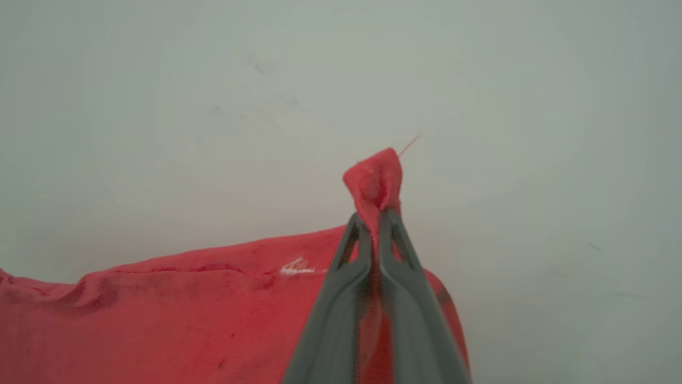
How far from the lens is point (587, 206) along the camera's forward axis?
0.219m

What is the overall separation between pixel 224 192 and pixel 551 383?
13.57 inches

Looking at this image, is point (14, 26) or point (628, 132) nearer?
point (628, 132)

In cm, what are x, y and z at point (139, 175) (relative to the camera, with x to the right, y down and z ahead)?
(-16.4, -1.3, 28.0)

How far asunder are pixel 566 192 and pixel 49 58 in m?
0.392

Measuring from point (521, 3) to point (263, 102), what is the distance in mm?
175

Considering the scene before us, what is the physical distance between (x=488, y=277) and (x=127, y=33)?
32.2 centimetres

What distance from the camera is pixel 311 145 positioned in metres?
0.242

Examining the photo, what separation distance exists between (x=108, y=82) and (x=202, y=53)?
3.19 inches

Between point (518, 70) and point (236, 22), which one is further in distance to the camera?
point (236, 22)

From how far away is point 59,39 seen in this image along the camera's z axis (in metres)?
0.251

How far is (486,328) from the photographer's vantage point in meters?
0.275

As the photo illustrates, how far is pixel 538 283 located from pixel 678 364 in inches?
6.56

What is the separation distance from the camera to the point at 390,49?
0.208 m

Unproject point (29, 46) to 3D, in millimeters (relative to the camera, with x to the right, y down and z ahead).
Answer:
(-233, -109, 258)

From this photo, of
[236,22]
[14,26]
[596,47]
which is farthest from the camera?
[14,26]

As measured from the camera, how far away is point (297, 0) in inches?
8.25

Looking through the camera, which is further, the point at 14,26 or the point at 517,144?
the point at 14,26

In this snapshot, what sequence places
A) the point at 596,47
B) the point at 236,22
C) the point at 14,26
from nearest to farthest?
the point at 596,47 < the point at 236,22 < the point at 14,26

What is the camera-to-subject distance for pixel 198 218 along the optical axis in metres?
0.285

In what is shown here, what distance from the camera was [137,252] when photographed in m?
0.313

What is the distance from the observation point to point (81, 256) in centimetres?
32.9

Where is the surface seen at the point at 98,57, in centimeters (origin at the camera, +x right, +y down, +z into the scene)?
(-17.4, -9.7, 25.0)
